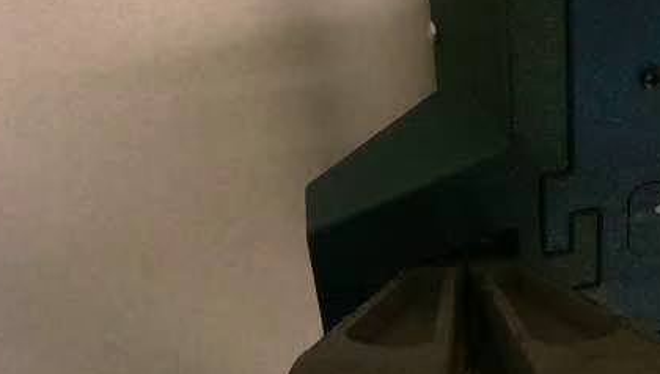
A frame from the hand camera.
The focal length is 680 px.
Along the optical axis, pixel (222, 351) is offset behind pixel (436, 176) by 7.1 centimetres.
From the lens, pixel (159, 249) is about 17.3 centimetres away.
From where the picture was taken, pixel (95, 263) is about 17.6 centimetres away.
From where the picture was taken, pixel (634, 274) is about 12.3 centimetres away.
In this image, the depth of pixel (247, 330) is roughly 18.2 centimetres.
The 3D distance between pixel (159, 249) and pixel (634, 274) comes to 11.0 centimetres.
